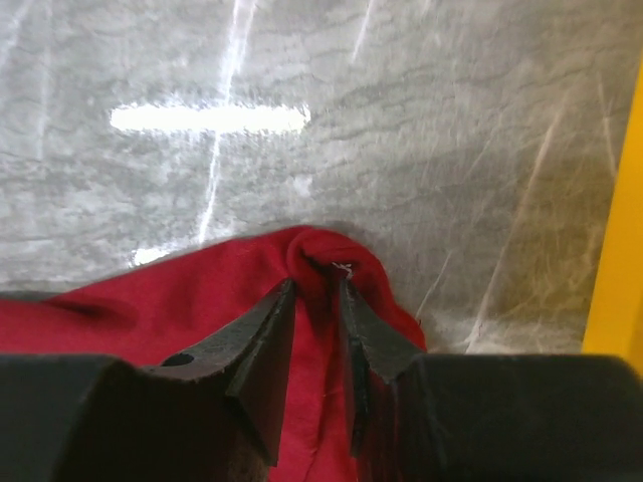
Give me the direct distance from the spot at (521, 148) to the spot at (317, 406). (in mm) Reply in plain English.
A straight line from the spot at (521, 148) to the spot at (317, 406) would be 132 mm long.
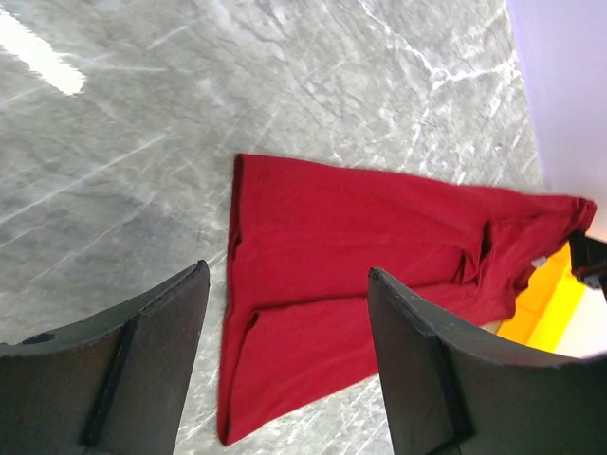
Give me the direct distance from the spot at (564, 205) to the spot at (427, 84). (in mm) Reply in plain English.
A straight line from the spot at (564, 205) to the spot at (427, 84) would be 399 mm long.
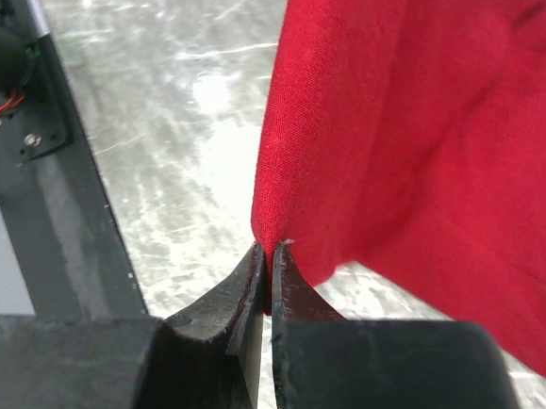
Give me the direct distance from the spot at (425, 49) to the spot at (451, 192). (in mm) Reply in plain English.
A straight line from the spot at (425, 49) to the spot at (451, 192) would be 120 mm long.
